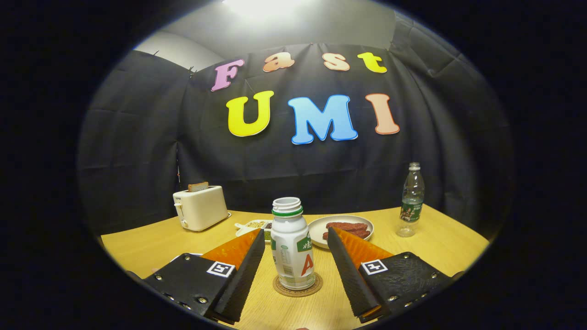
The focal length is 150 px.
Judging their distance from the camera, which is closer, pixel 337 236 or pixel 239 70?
pixel 337 236

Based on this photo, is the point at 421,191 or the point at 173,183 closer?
the point at 421,191

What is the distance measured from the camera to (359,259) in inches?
3.12

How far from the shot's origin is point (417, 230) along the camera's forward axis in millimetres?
308

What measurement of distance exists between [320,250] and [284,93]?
36.26 inches

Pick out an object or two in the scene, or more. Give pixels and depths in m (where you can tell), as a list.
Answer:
- round brown coaster (298, 293)
- wooden table (146, 250)
- cream toaster (200, 207): 0.483 m
- clear water bottle (411, 200)
- white plate (321, 224): 0.425 m
- white juice bottle (292, 248): 0.149 m

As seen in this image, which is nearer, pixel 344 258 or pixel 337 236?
pixel 344 258

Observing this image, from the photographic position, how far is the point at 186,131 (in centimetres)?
99.1

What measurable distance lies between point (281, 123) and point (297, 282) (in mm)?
825

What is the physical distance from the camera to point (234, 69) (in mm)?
881

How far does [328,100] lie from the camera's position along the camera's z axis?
755 mm

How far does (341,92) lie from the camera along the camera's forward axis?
73.7 cm

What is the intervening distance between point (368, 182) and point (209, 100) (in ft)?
4.377

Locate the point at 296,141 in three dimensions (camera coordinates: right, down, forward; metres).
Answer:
(0.000, -0.180, 0.800)

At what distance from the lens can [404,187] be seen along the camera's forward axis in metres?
0.315

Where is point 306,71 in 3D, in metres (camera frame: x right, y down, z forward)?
(0.062, -0.735, 0.767)

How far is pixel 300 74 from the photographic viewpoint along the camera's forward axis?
77.7 cm

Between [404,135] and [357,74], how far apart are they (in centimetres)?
52.6
